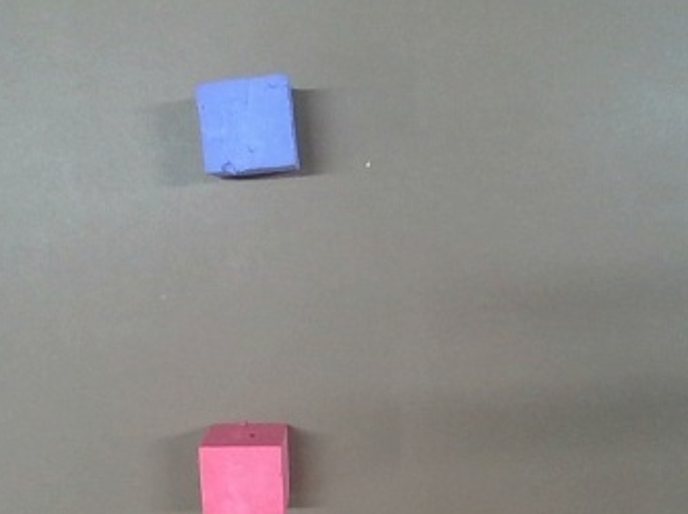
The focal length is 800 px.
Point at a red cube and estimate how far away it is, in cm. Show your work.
Position in the image: (244, 473)
Edge pixels: (199, 474), (290, 474)
Size in pixels = 290 - 199 = 91 px
True size ≈ 6.6 cm
Distance = focal length × true size / size in pixels = 800 × 6.6 / 91 = 58.0 cm
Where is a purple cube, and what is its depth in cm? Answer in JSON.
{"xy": [246, 126], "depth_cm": 52.8}
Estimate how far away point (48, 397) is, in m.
0.632
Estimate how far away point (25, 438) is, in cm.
63.9
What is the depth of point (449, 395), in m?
0.621
